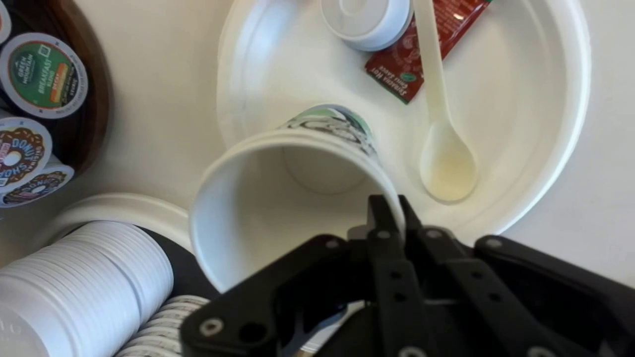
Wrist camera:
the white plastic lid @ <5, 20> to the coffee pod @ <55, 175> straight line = 103mm
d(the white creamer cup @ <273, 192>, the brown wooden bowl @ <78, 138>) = 162mm
